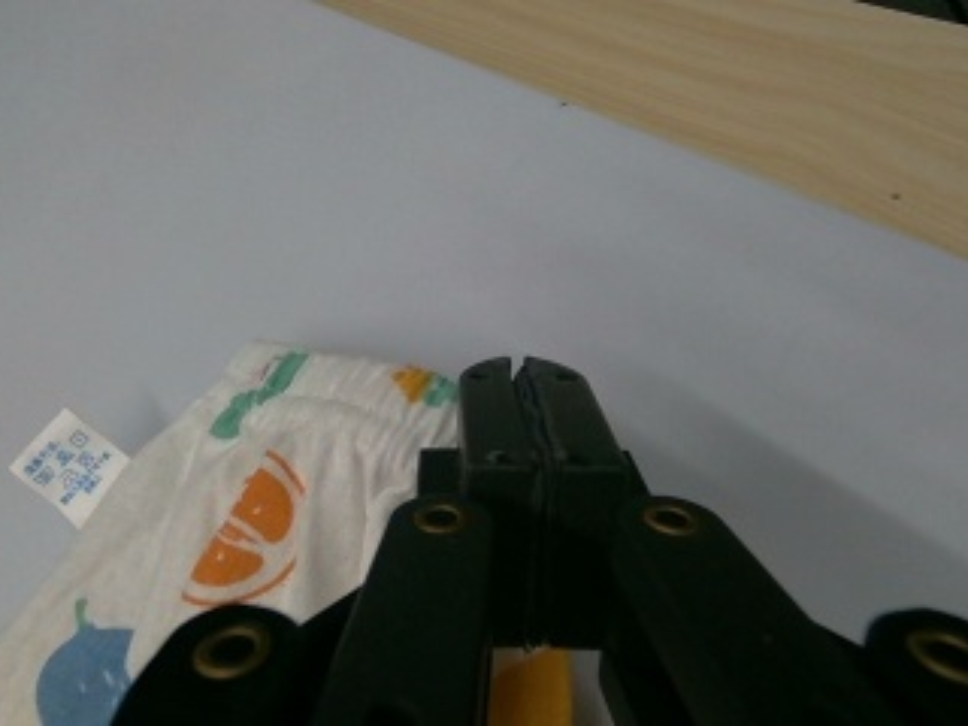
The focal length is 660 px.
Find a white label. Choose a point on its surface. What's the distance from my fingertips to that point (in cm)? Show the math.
Where the fingertips would meet: at (501, 401), depth ≈ 11.2 cm
White label: at (68, 461), depth ≈ 18.8 cm
Ahead = object depth - fingertip depth = 18.8 - 11.2 = 7.6 cm
Right of the fingertips ≈ -11.8 cm
Down from the fingertips ≈ 2.2 cm
Total distance = sqrt(ahead^2 + right^2 + down^2) = sqrt(7.6^2 + (-11.8)^2 + 2.2^2) = 14.2 cm
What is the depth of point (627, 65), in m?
0.24
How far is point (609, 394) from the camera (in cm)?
15.8
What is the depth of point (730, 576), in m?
0.06
